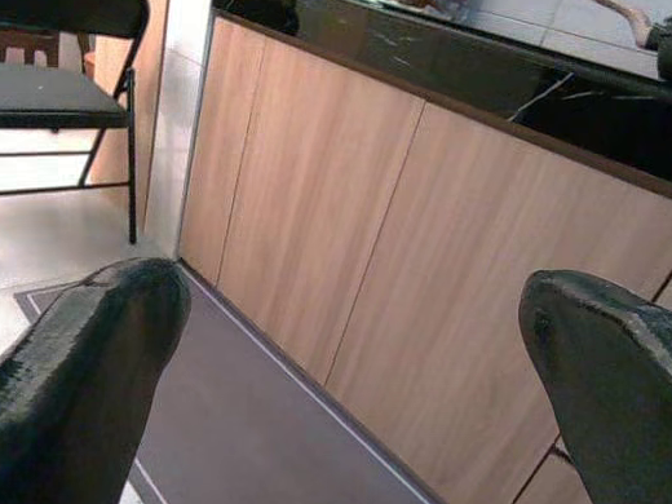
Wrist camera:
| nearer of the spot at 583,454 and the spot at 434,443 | spot at 583,454 |
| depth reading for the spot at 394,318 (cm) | 106.2 |
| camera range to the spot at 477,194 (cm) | 89.4 |
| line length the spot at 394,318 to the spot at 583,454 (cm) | 98.4 |
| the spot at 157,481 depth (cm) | 94.3 |
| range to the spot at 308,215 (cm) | 117.8 |
